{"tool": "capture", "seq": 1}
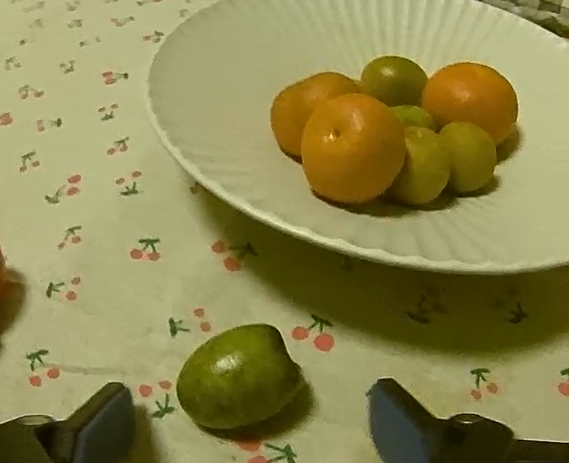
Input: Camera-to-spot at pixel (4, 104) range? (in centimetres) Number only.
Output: 27.7
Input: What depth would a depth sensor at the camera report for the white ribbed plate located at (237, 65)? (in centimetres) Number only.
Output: 25.0
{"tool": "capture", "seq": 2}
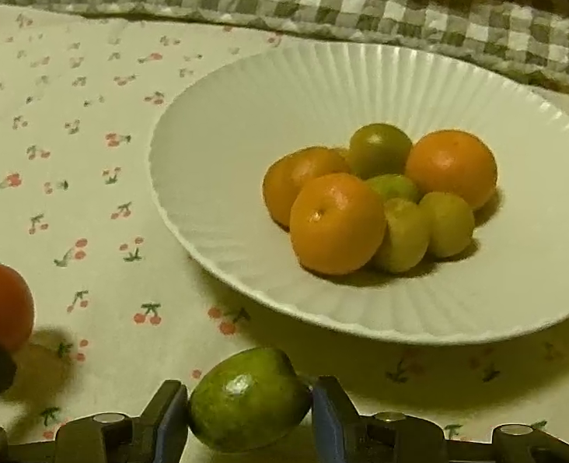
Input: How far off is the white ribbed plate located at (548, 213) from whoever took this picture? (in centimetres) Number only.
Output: 24.1
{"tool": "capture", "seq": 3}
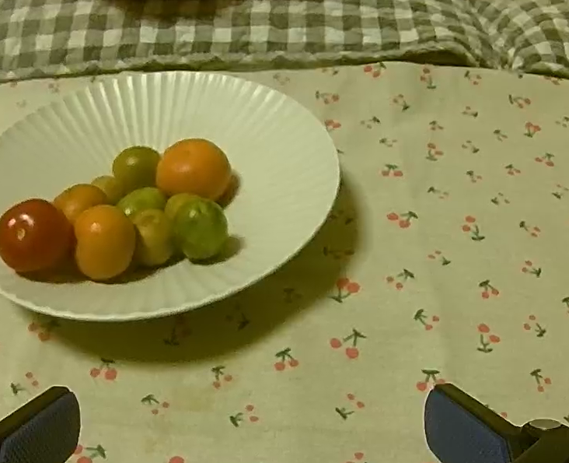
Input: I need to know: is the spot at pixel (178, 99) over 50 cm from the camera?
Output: Nope
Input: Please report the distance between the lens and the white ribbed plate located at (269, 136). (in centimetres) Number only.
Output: 34.6
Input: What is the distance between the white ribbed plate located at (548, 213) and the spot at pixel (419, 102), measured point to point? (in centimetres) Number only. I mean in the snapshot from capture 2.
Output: 10.1
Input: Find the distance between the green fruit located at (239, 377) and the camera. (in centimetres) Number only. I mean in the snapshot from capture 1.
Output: 14.7
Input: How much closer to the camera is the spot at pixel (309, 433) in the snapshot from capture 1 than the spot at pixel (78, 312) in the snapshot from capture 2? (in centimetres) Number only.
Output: 6.3
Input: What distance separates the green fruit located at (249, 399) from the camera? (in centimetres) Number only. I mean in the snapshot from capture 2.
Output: 12.9
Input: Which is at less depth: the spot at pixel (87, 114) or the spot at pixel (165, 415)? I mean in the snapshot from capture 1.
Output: spot at pixel (165, 415)
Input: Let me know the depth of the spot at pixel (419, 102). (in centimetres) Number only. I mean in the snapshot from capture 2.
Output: 30.6
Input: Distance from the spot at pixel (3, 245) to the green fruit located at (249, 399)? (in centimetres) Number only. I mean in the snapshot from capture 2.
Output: 17.8
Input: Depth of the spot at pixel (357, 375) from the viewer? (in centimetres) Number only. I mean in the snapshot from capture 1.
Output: 17.2
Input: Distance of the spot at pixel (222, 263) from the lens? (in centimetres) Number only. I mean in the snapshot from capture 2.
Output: 18.7
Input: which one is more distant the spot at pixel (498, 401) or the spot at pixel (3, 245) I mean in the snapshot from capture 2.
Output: spot at pixel (3, 245)
